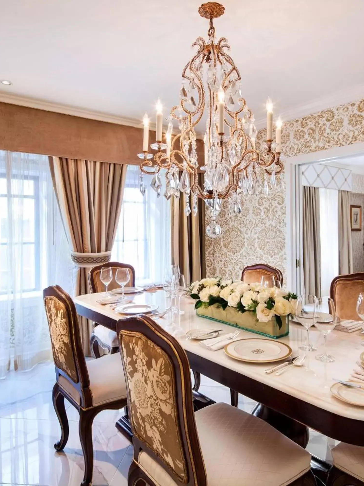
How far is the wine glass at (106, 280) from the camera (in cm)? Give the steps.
Endpoints: (106, 266), (106, 292)
True span ≈ 19.2 cm
Span in the image = 292 − 266 = 26 px
Focal length ≈ 360 px
Depth = focal length × true span / span in the image = 360 × 19.2 / 26 = 265.8 cm
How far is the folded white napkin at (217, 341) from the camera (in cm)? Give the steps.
Endpoints: (199, 343), (234, 333)
True span ≈ 16.8 cm
Span in the image = √((234 − 199)² + (343 − 333)²) = 36 px
Depth = focal length × true span / span in the image = 360 × 16.8 / 36 = 168.0 cm
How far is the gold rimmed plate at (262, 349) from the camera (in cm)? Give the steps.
Endpoints: (224, 350), (292, 350)
True span ≈ 29.4 cm
Span in the image = 292 − 224 = 68 px
Depth = focal length × true span / span in the image = 360 × 29.4 / 68 = 155.6 cm
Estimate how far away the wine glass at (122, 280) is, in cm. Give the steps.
Endpoints: (123, 267), (123, 297)
True span ≈ 21.9 cm
Span in the image = 297 − 267 = 30 px
Depth = focal length × true span / span in the image = 360 × 21.9 / 30 = 262.8 cm
